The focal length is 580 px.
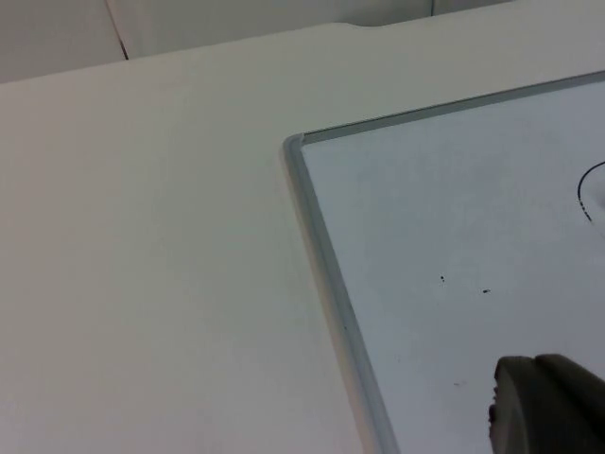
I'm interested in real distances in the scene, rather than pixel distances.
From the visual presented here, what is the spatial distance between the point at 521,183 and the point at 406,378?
22.2cm

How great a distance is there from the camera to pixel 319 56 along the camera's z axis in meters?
0.687

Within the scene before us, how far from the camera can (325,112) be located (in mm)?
613

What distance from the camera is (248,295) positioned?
460 millimetres

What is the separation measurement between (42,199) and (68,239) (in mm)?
69

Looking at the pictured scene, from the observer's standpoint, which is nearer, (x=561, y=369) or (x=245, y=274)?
(x=561, y=369)

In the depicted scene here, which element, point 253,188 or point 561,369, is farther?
point 253,188

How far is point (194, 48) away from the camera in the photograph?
2.358 ft

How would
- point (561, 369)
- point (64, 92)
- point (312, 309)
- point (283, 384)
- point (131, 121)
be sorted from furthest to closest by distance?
point (64, 92) → point (131, 121) → point (312, 309) → point (283, 384) → point (561, 369)

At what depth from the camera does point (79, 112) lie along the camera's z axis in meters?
0.648

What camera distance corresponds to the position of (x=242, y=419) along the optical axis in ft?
1.282

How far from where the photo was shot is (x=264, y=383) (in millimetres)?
408

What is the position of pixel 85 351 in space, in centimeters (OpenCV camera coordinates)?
(-16.5, 8.5, 43.6)

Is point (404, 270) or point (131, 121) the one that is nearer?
point (404, 270)

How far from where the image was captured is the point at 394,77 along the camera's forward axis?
0.646m

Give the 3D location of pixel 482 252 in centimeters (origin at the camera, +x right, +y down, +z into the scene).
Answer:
(14.2, 1.2, 47.0)

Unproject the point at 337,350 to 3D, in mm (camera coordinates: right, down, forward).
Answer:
(23, 82, 422)

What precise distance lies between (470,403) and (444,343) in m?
0.047

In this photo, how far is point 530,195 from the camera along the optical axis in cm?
50.7

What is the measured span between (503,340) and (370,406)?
10.8 centimetres

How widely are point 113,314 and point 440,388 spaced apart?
0.253 metres

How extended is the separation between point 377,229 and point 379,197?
39 mm

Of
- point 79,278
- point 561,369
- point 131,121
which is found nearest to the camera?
point 561,369
